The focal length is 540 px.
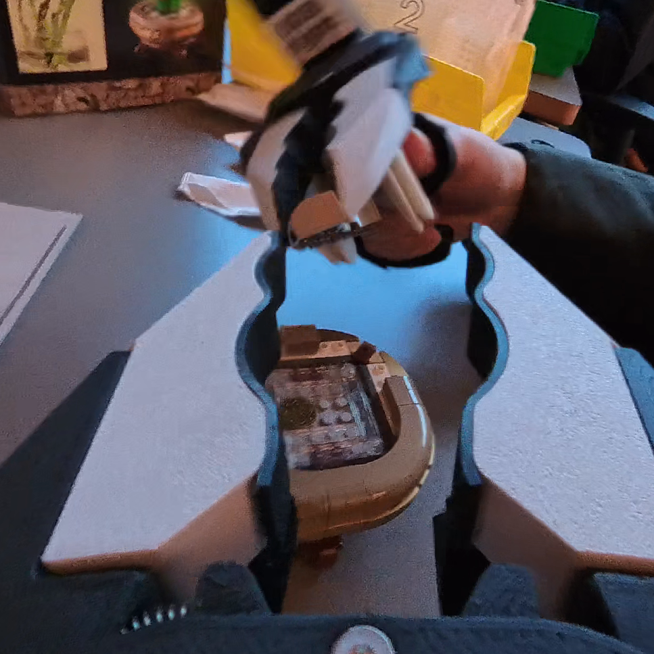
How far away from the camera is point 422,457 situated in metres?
0.22

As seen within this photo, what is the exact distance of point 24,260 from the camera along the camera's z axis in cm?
33.1

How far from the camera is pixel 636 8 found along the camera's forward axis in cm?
84.1

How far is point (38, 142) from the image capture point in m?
0.42

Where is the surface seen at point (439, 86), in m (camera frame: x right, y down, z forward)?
(0.103, -0.217, 0.463)

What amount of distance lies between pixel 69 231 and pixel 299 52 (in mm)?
185

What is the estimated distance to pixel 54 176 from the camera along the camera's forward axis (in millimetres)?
395

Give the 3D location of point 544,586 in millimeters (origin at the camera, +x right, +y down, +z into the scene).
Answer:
(27, 31, 66)

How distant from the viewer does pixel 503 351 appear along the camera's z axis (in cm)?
9.0

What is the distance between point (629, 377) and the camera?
3.26 inches

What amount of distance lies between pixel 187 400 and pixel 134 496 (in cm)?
1.7

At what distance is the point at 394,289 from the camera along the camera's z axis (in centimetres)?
37.9

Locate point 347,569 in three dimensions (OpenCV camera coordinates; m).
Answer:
(0.011, 0.100, 0.238)

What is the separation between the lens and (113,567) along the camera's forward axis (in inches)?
2.66
